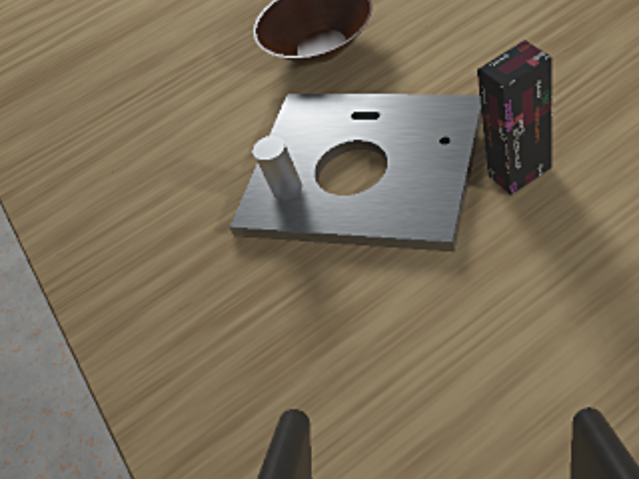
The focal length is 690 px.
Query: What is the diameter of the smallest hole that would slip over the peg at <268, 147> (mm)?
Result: 20 millimetres
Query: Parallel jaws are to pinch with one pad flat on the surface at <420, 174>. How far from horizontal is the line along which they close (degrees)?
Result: 90 degrees
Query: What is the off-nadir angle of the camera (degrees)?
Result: 41 degrees
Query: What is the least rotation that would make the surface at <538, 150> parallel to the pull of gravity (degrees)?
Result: 0 degrees
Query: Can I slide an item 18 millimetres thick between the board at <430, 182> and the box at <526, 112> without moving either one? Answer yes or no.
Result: no
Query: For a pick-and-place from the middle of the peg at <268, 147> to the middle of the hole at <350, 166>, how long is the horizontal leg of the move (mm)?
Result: 44 millimetres
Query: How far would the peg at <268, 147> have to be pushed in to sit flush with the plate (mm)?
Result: 38 millimetres
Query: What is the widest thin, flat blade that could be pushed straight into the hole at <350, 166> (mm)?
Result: 49 millimetres
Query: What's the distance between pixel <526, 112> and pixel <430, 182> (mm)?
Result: 78 millimetres
